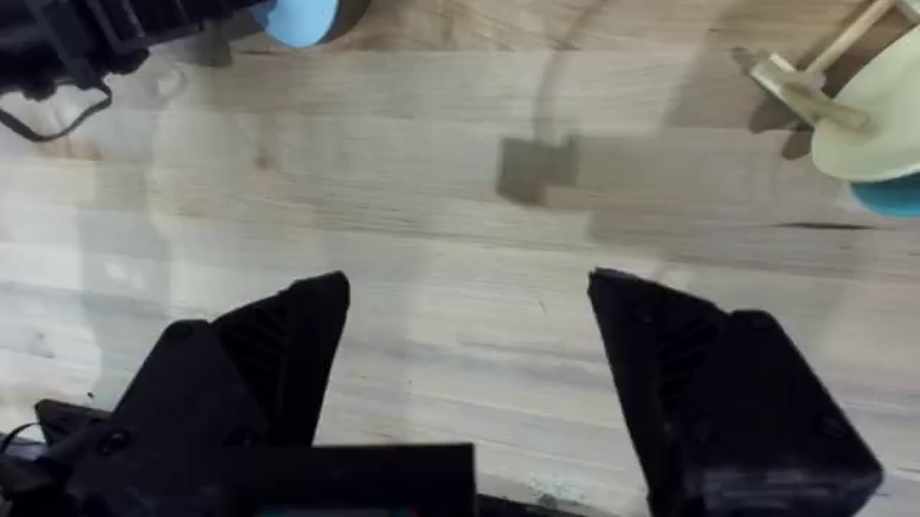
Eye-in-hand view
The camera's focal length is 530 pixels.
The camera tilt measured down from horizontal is 63°.
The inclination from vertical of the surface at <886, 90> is 10°.
